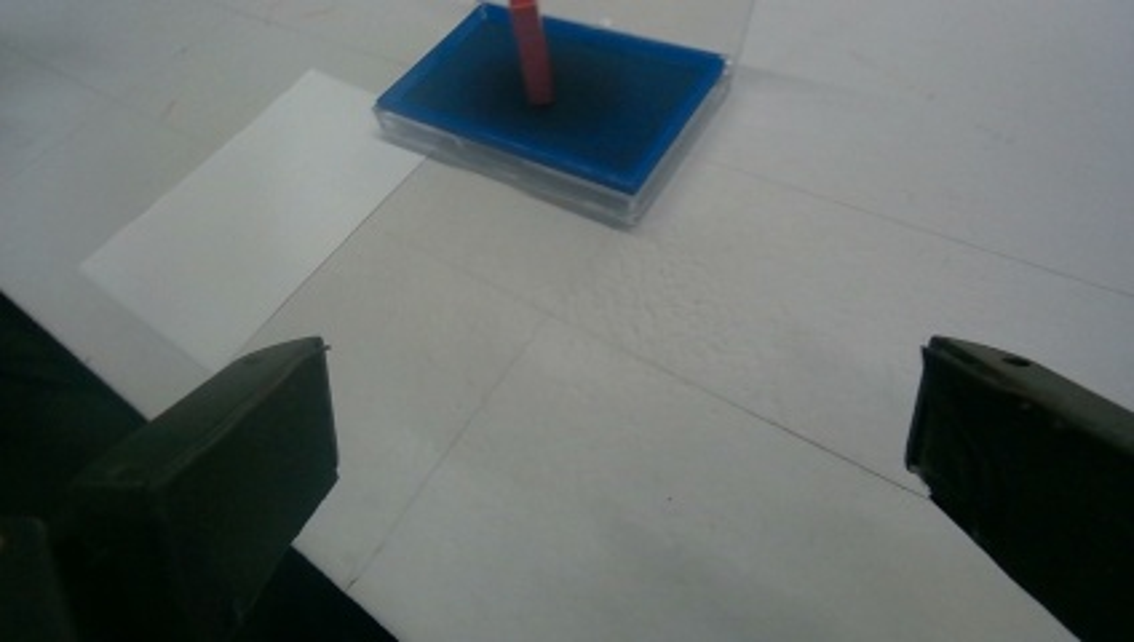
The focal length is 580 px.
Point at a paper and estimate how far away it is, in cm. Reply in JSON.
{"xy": [207, 263], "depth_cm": 24.9}
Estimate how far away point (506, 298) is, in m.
0.217
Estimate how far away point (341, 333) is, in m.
0.219
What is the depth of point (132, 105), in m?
0.323
